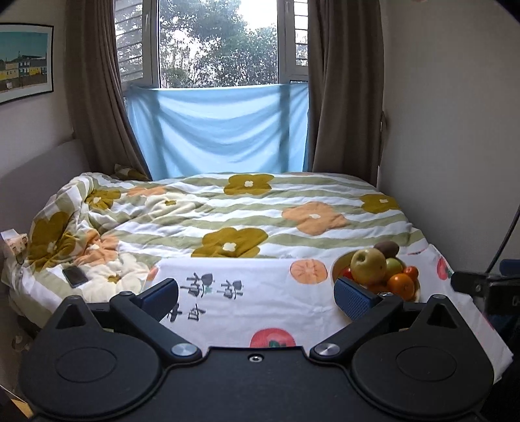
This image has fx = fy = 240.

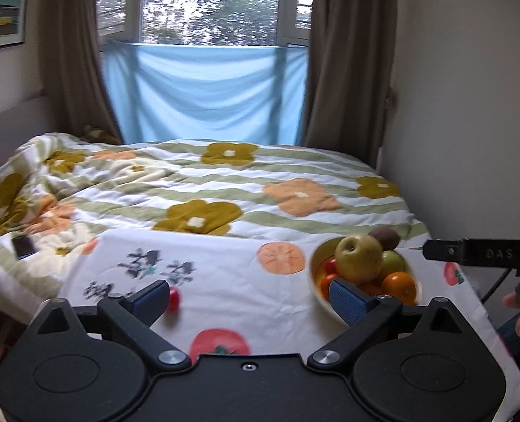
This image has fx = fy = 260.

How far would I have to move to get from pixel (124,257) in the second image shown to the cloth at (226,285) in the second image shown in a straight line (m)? Approximately 0.188 m.
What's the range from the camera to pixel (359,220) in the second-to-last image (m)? Somewhere near 1.048 m.
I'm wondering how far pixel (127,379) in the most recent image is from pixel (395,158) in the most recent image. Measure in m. The distance is about 1.565 m.
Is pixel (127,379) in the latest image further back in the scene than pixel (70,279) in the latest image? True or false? False.
